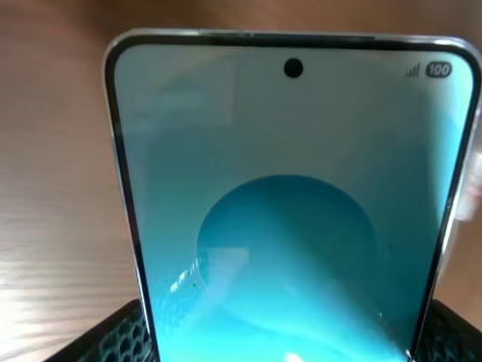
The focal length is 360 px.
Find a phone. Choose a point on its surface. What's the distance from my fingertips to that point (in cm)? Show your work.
Where the fingertips would meet: at (276, 322), depth ≈ 9.5 cm
Phone: at (292, 134), depth ≈ 6.9 cm
Forward = object depth - fingertip depth = 6.9 - 9.5 = -2.6 cm
Right of the fingertips ≈ 0.3 cm
Down from the fingertips ≈ -4.6 cm
Straight-line distance = sqrt(forward^2 + right^2 + down^2) = sqrt((-2.6)^2 + 0.3^2 + (-4.6)^2) = 5.3 cm
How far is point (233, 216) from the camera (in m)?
0.077
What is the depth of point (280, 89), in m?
0.066
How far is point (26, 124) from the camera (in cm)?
17.8
